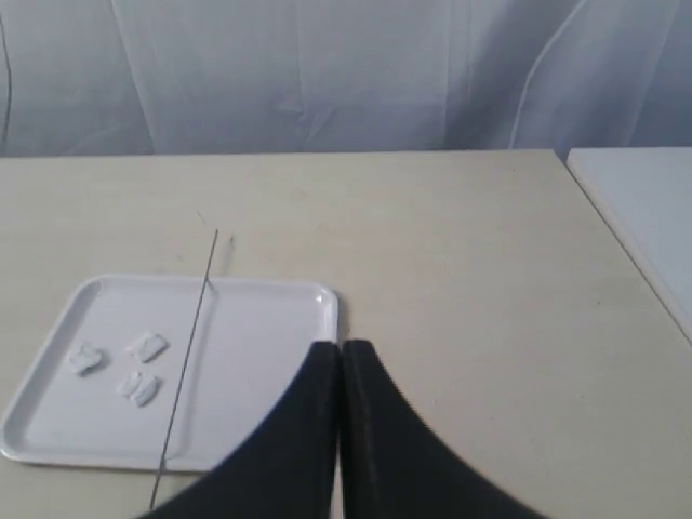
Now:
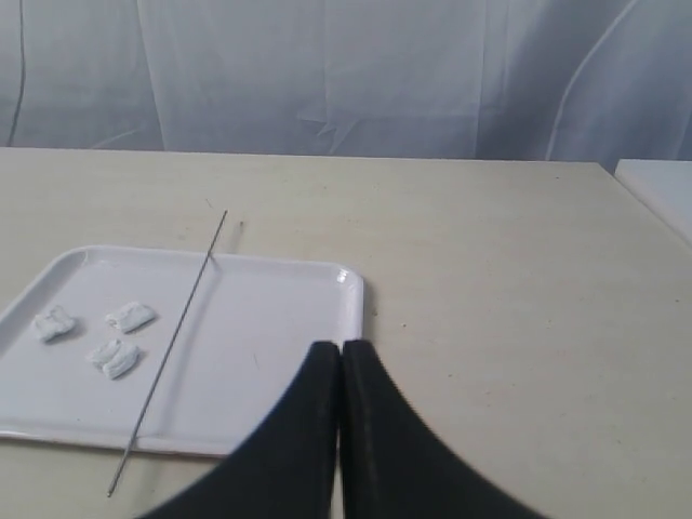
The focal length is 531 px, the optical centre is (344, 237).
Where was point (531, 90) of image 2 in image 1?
[496, 77]
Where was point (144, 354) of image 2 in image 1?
[162, 382]
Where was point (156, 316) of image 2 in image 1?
[167, 344]
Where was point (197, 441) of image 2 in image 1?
[211, 460]
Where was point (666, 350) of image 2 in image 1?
[583, 355]
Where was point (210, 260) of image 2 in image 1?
[207, 284]
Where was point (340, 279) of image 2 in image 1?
[318, 299]
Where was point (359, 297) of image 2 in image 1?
[335, 318]
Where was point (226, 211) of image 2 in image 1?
[217, 230]
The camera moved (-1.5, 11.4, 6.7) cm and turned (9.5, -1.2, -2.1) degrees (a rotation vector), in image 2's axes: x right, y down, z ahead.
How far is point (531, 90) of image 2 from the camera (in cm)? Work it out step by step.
Match in image 1: (496, 77)
Lens distortion: small
With the camera's turn undone = (496, 77) rotated by (-9.5, 1.2, 2.1) degrees = (507, 174)
Disparity in y = 174 − 90 = 84 px
Pixels from centre = 174 − 237 = -63 px
Depth = (focal length × move down − pixels from centre × move ahead) ÷ disparity = (531 × 11.4 − (-63) × 6.7) ÷ 84 = (6053.4 − (-422.1)) ÷ 84 = 6475.5 ÷ 84 = 77.1 cm
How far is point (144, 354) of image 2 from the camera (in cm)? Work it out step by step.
Match in image 1: (162, 382)
Lens distortion: small
With the camera's turn undone = (162, 382) rotated by (-9.5, 1.2, 2.1) degrees = (157, 473)
Disparity in y = 473 − 354 = 119 px
Pixels from centre = 473 − 237 = 236 px
Depth = (focal length × move down − pixels from centre × move ahead) ÷ disparity = (531 × 11.4 − 236 × 6.7) ÷ 119 = (6053.4 − 1581.2) ÷ 119 = 4472.2 ÷ 119 = 37.6 cm
